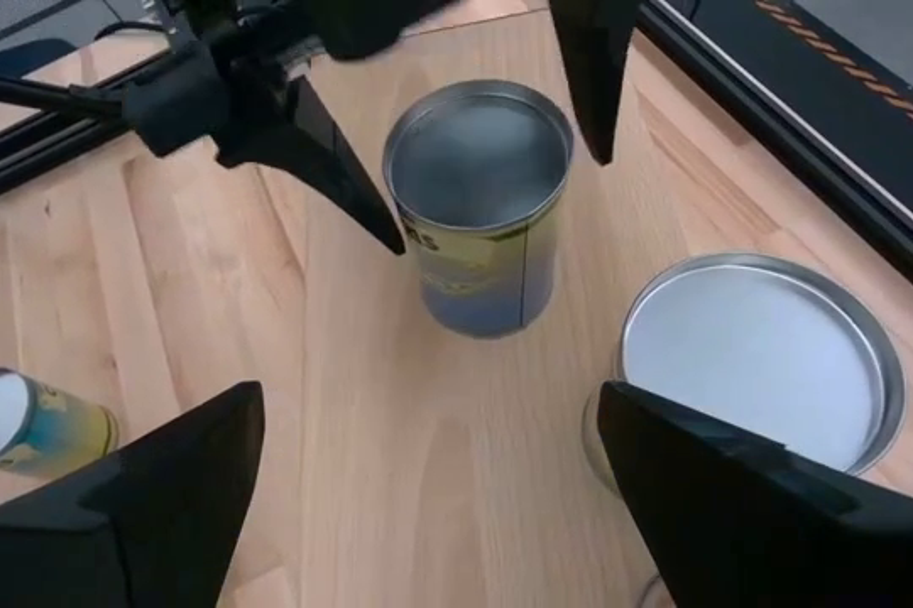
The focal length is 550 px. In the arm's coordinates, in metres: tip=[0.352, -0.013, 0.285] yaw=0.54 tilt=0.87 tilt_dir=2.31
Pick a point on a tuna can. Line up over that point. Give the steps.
Tuna can: at (754, 343)
Going straight down, the gripper lands at: (490, 505)
Offset right in the image ≈ 0.084 m
Offset up in the image ≈ 0.029 m
Image right, in the arm's axes = (cos(yaw), sin(yaw)) = (cos(0.54), sin(0.54)) = (0.858, 0.514)
Image up, in the arm's axes = (-sin(yaw), cos(yaw)) = (-0.514, 0.858)
Move = offset right * image right + offset up * image up = 0.084 * (0.858, 0.514) + 0.029 * (-0.514, 0.858) = (0.057, 0.068) m
Goal = tip + move = (0.352, -0.013) + (0.057, 0.068) = (0.409, 0.055) m
Length of the move = sqrt(0.057^2 + 0.068^2) = 0.089 m
Lined up already (within 0.02 m)? 0.089 >= 0.02, so no
